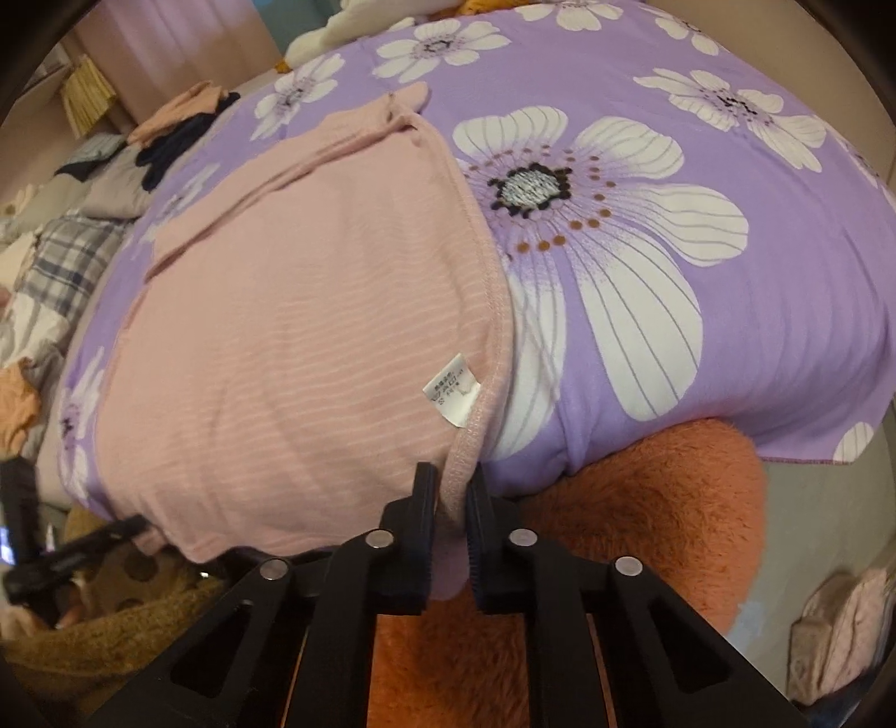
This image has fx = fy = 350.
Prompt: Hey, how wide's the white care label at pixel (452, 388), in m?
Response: 0.017

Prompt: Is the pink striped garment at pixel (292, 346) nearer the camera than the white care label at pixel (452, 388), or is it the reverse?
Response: white care label

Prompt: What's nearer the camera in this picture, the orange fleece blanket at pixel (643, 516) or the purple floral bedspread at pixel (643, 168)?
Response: orange fleece blanket

